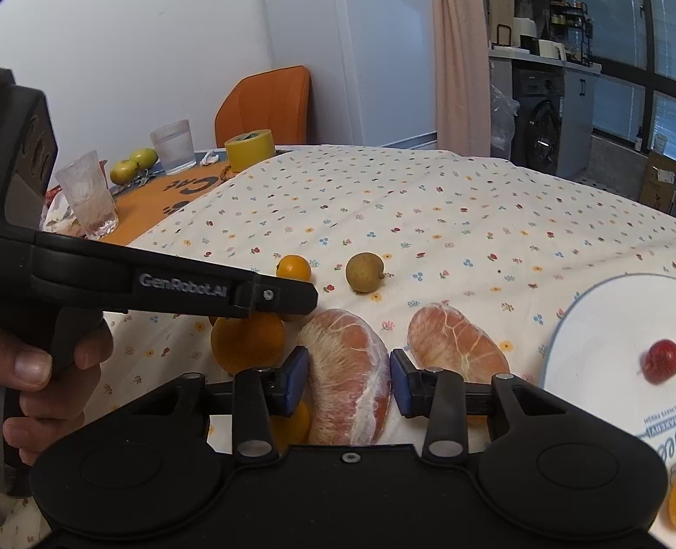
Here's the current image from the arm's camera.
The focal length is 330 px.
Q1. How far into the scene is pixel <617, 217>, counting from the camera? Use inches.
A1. 9.9in

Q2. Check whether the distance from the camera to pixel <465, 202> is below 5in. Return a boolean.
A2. false

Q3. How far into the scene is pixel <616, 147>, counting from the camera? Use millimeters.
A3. 1611mm

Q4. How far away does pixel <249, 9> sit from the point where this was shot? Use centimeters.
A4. 95.8cm

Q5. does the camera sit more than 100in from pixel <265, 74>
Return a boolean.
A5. false

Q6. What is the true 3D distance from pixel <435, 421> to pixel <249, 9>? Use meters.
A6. 1.474m

